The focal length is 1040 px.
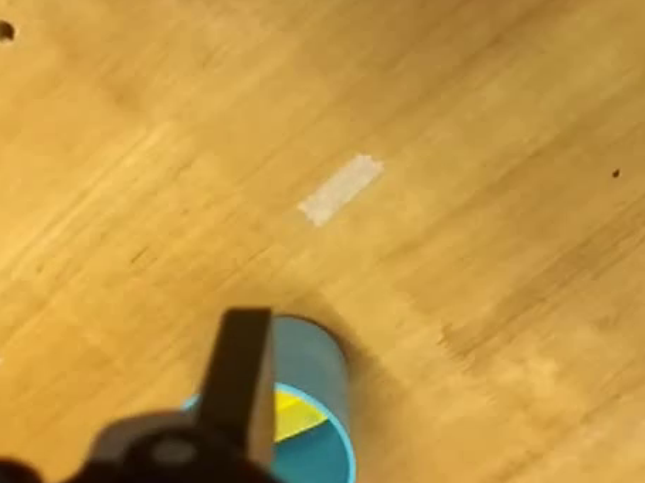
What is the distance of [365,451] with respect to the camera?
50.7 centimetres

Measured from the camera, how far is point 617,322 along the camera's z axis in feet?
1.536

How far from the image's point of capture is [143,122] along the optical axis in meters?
0.463

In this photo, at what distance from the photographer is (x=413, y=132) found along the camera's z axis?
45.0cm

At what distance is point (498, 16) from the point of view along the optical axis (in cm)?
42.9

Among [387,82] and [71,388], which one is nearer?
[387,82]

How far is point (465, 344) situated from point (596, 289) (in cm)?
6.5

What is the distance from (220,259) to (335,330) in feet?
0.206

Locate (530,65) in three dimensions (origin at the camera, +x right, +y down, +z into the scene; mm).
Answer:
(88, -74, 435)

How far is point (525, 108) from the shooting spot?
0.441m

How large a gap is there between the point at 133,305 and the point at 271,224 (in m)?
0.079

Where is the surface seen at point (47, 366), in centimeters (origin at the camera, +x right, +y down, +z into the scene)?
(-13.3, 6.1, 51.1)

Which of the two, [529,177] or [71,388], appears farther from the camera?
[71,388]

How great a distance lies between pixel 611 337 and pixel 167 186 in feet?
0.701

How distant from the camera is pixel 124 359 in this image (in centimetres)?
50.5

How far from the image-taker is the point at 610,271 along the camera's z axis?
461mm
